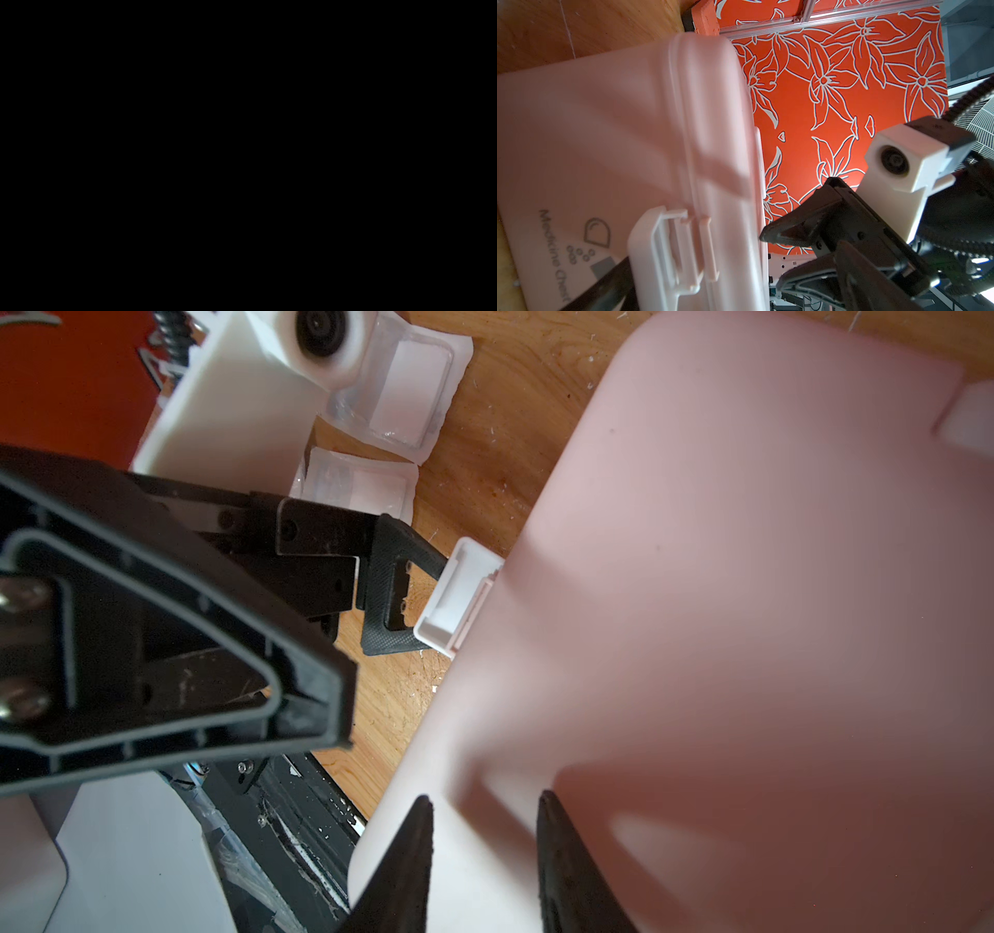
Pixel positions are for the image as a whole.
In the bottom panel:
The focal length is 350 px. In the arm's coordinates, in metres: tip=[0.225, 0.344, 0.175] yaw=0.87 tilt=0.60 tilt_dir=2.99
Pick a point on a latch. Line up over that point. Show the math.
Latch: pixel (457, 595)
Going straight down, the gripper lands at: (495, 805)
Gap right in the image ≈ -0.019 m
Gap up in the image ≈ 0.058 m
Image right, in the arm's axes = (cos(yaw), sin(yaw)) = (cos(0.87), sin(0.87)) = (0.645, 0.764)
Image up, in the arm's axes = (-sin(yaw), cos(yaw)) = (-0.764, 0.645)
Move = gap right · image right + gap up · image up = -0.019 · (0.645, 0.764) + 0.058 · (-0.764, 0.645) = (-0.057, 0.023) m
Goal = tip + move = (0.225, 0.344) + (-0.057, 0.023) = (0.168, 0.367) m
Length of the move = √((-0.057)² + 0.023²) = 0.061 m
Lined up to begin with (within 0.02 m)? 0.061 ≥ 0.02, so no
